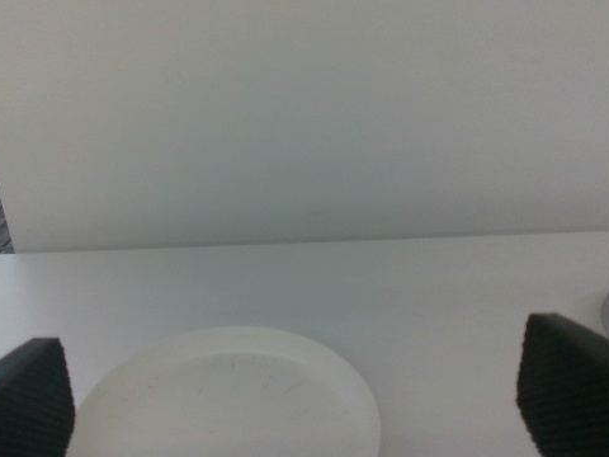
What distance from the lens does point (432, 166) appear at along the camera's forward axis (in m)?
0.617

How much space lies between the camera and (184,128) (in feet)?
1.894

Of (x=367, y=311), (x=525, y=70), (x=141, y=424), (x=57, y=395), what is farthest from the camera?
(x=525, y=70)

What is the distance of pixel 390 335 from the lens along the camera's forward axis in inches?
17.43

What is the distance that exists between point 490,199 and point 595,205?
118 millimetres

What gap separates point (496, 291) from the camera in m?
0.500

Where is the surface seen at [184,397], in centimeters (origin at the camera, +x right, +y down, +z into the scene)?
(-8.0, 11.3, 37.9)

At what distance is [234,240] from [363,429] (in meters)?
0.324

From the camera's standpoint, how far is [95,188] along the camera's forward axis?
597mm

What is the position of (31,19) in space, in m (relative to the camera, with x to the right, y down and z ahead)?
(-0.252, -0.192, 0.521)

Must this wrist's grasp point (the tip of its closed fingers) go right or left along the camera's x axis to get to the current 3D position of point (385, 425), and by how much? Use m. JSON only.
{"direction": "right", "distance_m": 0.052}

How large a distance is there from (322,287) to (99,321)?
191mm

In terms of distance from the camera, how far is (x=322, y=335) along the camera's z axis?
0.443 meters

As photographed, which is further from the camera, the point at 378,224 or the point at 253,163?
the point at 378,224

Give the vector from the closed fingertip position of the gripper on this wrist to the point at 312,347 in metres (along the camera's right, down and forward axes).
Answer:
(0.008, 0.055, 0.290)

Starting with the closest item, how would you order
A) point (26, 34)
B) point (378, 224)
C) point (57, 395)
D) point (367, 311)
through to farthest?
1. point (57, 395)
2. point (367, 311)
3. point (26, 34)
4. point (378, 224)

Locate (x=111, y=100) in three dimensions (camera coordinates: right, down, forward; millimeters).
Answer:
(-191, -126, 559)

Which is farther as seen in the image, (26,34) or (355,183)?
(355,183)

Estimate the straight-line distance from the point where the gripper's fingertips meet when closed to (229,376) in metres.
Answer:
0.294

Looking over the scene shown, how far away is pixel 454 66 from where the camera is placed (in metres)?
0.572

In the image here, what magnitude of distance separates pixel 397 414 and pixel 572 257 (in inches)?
11.00

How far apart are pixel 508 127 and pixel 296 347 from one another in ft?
1.129

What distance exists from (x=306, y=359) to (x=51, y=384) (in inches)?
12.57

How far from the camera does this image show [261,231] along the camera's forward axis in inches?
24.98

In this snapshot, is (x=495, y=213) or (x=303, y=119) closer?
(x=303, y=119)

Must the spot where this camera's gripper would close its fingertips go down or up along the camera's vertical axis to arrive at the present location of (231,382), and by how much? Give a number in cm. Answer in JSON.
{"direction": "down", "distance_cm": 7.7}

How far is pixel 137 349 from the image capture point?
0.430m
